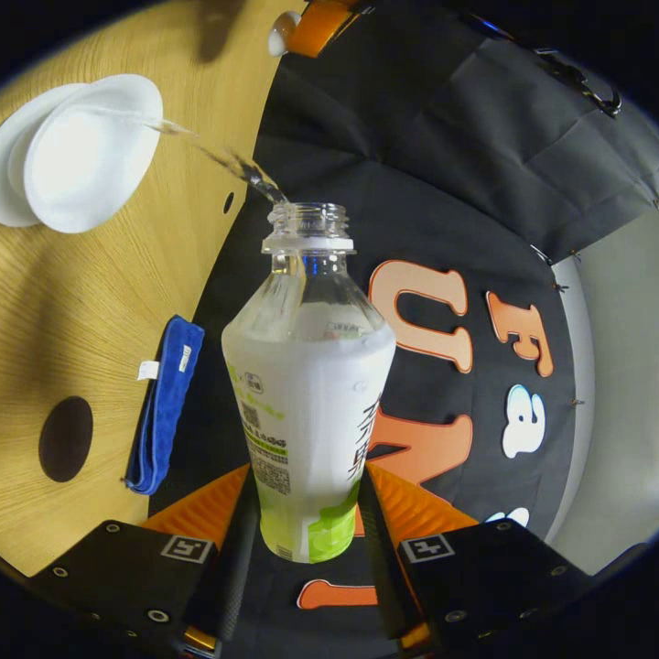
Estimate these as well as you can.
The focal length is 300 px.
Edge to edge, how wide is the bottle?
A. 2.8 cm
B. 1.5 cm
C. 4.9 cm
D. 8.8 cm
Answer: C
distance from camera to the bottle?
A. 8.1 cm
B. 5.0 cm
Answer: A
